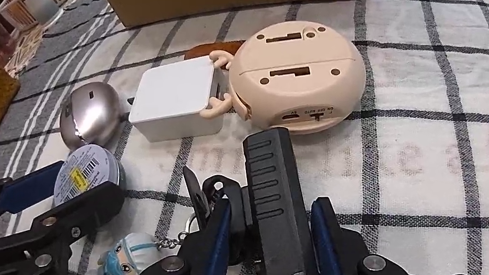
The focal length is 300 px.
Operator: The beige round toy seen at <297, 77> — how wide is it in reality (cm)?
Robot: 6.7
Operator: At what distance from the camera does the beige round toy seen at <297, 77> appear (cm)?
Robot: 13.5
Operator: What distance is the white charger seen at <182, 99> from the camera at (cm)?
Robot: 16.1
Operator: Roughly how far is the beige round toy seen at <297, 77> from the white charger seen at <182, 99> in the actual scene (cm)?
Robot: 6.7
